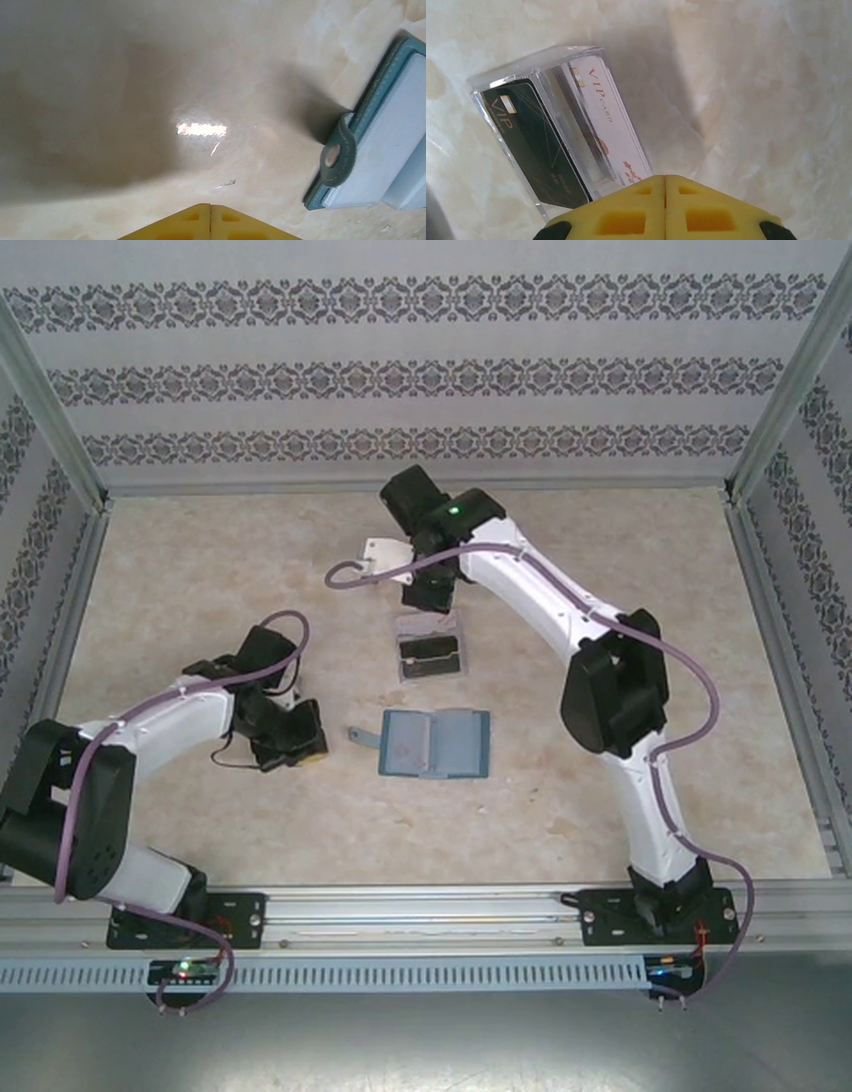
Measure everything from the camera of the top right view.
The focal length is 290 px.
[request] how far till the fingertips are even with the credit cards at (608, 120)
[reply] around 6.3 centimeters
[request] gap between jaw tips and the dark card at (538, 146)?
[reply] around 10.4 centimeters
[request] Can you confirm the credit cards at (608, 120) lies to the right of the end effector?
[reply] no
